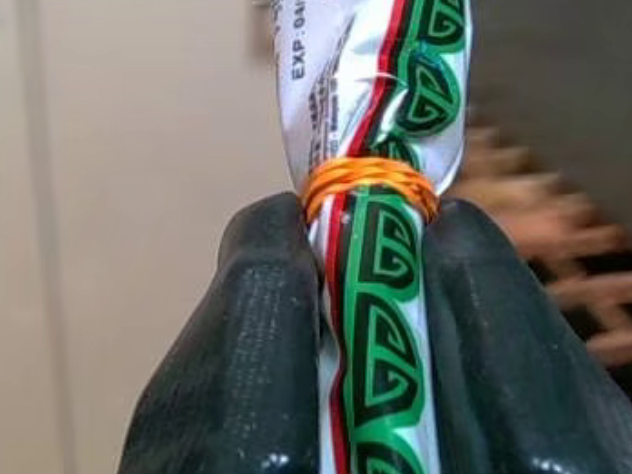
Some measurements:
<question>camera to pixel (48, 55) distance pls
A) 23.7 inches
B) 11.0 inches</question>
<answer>A)</answer>
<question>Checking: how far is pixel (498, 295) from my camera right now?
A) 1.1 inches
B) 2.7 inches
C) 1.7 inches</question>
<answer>B)</answer>
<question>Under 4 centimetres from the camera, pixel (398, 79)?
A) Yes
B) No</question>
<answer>B)</answer>
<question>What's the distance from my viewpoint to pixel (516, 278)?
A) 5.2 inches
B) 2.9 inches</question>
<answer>B)</answer>
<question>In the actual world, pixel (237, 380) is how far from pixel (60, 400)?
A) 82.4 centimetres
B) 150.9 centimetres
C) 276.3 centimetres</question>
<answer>A)</answer>
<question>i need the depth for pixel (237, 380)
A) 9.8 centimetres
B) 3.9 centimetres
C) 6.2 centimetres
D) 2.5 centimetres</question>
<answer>C)</answer>
